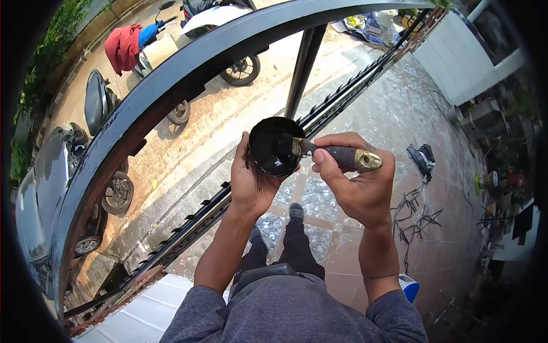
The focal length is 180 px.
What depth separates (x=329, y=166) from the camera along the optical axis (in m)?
0.176

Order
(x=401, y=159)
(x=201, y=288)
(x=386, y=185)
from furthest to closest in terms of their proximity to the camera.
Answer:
1. (x=401, y=159)
2. (x=201, y=288)
3. (x=386, y=185)

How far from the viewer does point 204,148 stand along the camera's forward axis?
1.579 metres

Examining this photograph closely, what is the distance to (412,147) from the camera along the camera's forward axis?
4.525ft

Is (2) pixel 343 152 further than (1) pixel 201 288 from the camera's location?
No

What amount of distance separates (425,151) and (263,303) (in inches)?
73.97

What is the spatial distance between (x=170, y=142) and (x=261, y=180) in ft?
5.658

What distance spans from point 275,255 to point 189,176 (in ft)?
3.408

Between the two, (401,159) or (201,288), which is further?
(401,159)

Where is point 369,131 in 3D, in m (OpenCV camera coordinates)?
(0.903, -0.331, 1.522)

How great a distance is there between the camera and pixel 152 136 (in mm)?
1527

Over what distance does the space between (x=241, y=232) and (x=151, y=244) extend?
1.751 m

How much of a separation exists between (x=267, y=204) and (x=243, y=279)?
0.332 m

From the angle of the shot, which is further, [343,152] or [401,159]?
[401,159]

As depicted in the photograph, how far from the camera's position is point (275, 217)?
1.349 m

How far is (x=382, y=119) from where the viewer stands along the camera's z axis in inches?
60.36

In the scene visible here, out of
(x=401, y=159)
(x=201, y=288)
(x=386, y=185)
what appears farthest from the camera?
(x=401, y=159)

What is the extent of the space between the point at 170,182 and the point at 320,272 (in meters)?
1.537

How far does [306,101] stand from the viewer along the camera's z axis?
166.4 cm

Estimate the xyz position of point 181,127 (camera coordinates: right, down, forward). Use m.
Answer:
(-1.012, -0.403, 1.640)

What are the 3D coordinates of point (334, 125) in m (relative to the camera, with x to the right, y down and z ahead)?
(0.550, -0.380, 1.593)

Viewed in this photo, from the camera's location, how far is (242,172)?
247mm

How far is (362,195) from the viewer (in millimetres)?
161
